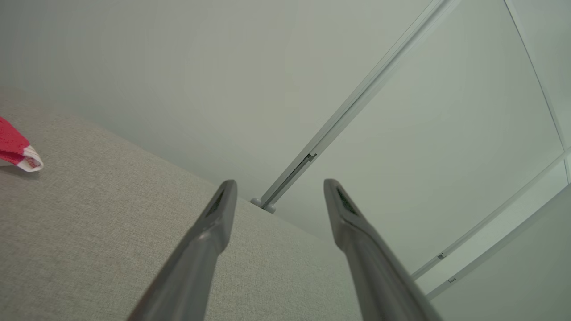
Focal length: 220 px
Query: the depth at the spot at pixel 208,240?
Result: 0.078 m
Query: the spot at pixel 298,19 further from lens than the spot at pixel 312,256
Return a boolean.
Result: true
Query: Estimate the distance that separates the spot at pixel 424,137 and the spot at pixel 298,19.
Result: 0.617 m
